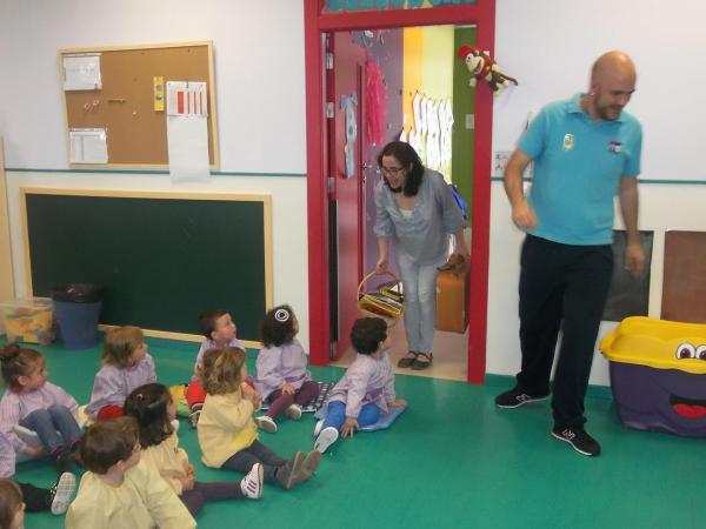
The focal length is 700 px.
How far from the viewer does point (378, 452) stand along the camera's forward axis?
308cm

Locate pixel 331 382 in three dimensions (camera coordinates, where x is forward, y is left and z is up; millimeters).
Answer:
(3924, 123, -666)

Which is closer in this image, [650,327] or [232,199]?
[650,327]

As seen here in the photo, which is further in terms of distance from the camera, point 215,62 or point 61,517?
point 215,62

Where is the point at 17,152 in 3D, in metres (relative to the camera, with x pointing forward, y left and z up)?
(4.75, 2.29, 0.77)

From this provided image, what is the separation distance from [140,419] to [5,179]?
3139 mm

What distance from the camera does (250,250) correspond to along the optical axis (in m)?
4.26

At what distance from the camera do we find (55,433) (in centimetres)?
298

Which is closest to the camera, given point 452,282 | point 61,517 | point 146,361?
point 61,517

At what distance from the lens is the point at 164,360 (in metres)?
4.34

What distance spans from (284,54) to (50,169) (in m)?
1.88

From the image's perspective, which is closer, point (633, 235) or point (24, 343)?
point (633, 235)

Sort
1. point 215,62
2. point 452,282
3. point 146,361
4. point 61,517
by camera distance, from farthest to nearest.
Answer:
point 452,282, point 215,62, point 146,361, point 61,517

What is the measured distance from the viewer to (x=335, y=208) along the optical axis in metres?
4.16

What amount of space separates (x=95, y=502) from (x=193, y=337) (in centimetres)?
246

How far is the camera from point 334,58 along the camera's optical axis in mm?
3979

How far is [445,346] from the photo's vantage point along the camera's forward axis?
15.3 ft

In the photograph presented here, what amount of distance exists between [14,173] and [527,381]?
3.66 metres

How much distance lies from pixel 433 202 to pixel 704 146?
1407mm

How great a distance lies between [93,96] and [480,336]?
9.35ft

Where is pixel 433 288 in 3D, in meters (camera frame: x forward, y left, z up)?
(4.17, -0.48, -0.14)

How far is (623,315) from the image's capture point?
3590 mm

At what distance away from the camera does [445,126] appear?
26.9 ft
